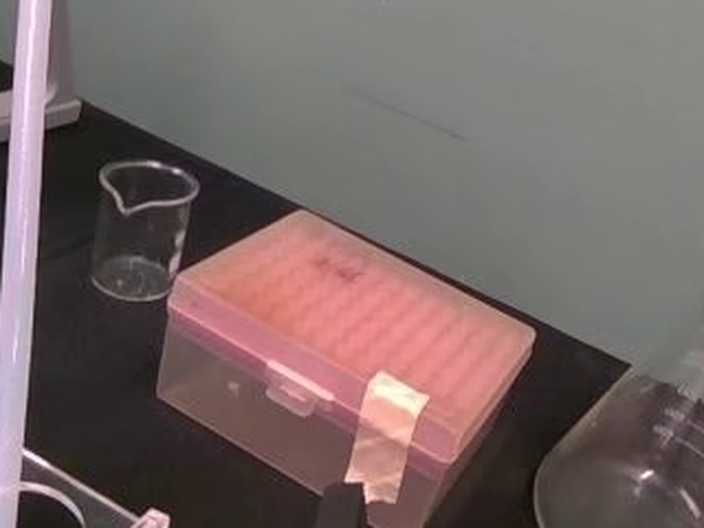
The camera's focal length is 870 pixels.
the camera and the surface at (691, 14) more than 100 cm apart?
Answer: No
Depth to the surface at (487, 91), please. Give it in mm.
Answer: 689 mm
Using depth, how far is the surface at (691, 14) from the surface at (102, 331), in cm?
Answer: 45.8 cm
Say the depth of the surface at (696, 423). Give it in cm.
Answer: 27.8 cm
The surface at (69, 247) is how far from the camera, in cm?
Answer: 41.1 cm
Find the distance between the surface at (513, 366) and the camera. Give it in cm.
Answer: 32.5 cm
